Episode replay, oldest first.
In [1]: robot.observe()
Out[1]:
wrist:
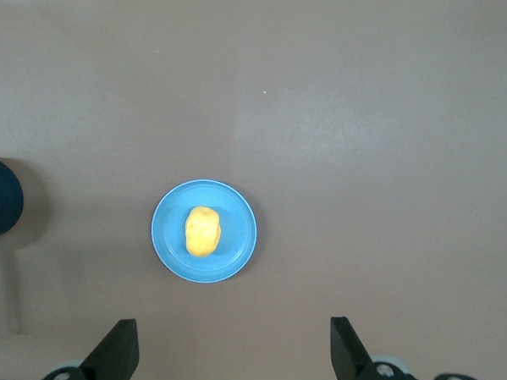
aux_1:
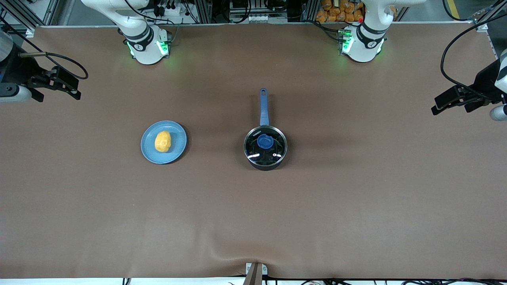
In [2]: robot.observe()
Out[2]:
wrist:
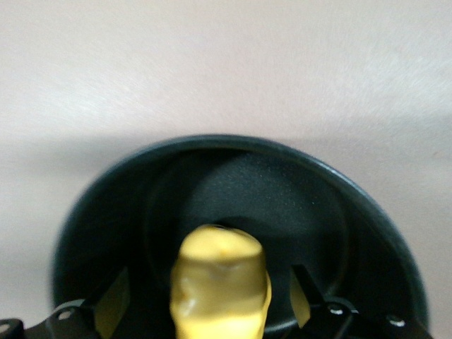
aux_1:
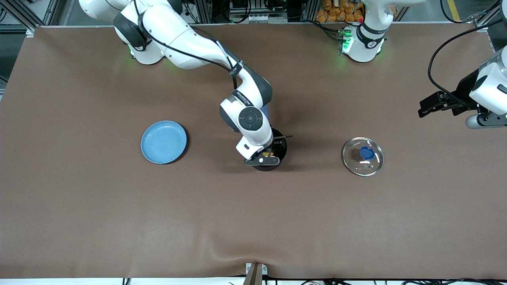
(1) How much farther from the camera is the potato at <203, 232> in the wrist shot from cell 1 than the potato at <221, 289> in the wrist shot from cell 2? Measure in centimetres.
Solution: 43.0 cm
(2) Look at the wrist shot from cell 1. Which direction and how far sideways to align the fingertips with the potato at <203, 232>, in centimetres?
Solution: left by 7.9 cm
